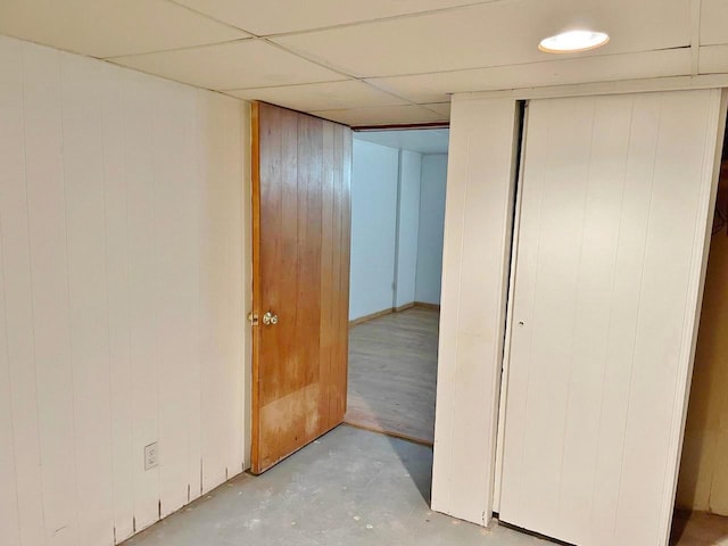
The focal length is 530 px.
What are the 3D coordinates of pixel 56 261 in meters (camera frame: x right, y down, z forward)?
(-1.12, -0.04, 1.93)

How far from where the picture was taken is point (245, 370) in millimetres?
2881

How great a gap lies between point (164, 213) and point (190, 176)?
23 centimetres

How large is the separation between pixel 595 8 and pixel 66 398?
7.07 feet

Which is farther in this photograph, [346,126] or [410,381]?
[410,381]

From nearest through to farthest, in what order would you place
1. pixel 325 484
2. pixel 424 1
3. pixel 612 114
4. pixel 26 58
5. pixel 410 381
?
pixel 424 1, pixel 26 58, pixel 612 114, pixel 325 484, pixel 410 381

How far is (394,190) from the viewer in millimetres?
6996

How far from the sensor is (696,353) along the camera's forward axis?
263cm

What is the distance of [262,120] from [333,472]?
1950 millimetres

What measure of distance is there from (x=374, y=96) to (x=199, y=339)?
4.68 ft

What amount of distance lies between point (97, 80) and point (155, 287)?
0.86 m

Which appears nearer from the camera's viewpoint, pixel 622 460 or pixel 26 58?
pixel 26 58

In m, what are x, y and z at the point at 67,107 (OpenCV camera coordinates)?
(-1.08, -0.60, 1.91)

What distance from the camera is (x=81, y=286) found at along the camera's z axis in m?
2.02

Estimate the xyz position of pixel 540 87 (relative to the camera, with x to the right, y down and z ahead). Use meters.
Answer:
(0.72, -0.76, 2.16)

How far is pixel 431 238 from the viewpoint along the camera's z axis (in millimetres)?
7570

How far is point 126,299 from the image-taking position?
2195 millimetres

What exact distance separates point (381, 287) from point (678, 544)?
15.9ft

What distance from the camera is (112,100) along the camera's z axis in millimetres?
2057

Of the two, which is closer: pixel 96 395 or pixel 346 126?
pixel 96 395

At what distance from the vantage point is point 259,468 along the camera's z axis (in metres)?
2.89

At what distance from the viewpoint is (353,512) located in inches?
102

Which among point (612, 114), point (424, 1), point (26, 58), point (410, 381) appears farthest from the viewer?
point (410, 381)
